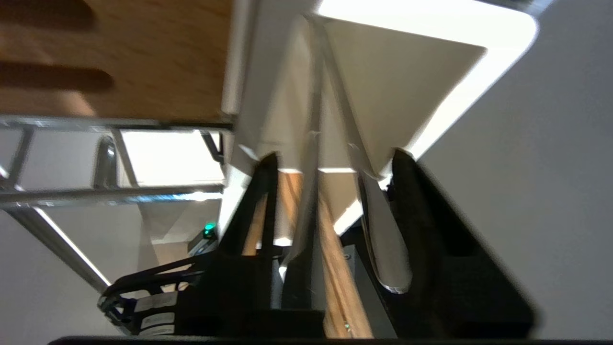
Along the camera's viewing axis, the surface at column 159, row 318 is 402 mm out.
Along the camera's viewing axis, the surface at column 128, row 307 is 421 mm out.
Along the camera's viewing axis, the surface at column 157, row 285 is 419 mm out.
